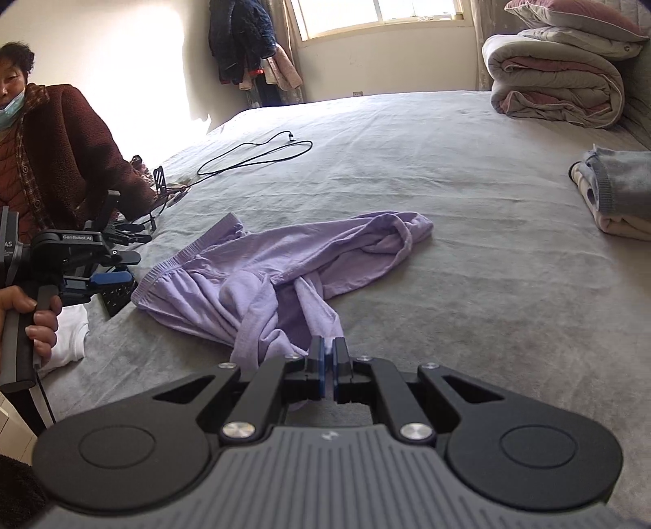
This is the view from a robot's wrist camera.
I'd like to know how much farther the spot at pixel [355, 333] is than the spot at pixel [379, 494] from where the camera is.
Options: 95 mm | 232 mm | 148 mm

232 mm

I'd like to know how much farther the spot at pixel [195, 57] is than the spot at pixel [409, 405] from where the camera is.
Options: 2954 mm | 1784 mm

1784 mm

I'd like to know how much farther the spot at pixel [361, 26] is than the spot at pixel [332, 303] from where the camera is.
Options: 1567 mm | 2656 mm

1567 mm

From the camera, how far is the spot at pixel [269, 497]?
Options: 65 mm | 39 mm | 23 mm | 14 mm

39 mm

